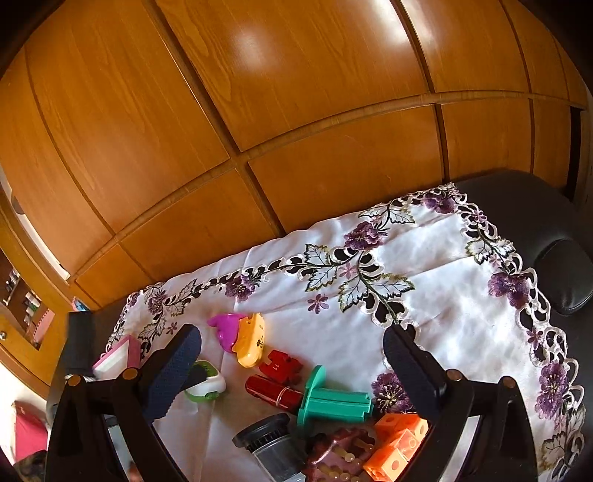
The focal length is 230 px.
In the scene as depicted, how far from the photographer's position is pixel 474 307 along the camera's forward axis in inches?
7.27

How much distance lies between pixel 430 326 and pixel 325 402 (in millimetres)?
132

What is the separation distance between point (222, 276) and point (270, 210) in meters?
0.158

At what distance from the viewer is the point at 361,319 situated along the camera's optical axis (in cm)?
24.3

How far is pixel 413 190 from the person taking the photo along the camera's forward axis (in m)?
0.407

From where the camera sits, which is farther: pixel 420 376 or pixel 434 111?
pixel 434 111

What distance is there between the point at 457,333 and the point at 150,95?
0.559 m

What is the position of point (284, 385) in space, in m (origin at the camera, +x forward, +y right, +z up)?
(0.210, -0.007, -0.130)

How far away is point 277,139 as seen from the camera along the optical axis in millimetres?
348

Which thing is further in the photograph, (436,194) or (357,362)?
(436,194)

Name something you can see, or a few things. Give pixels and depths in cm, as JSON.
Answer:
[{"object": "white cloth", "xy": [426, 296], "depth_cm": 22.4}, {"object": "dark grey cylinder", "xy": [272, 445], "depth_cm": 13.8}, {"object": "red cylinder", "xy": [272, 393], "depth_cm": 19.7}]

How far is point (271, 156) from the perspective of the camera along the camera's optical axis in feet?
1.205

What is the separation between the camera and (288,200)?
0.424 m

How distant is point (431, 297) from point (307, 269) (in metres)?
0.176

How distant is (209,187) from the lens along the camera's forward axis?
397 millimetres

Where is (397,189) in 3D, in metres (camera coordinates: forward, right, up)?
(0.408, 0.212, 0.141)

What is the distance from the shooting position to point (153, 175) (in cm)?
36.7

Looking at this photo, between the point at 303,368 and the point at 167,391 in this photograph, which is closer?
the point at 167,391
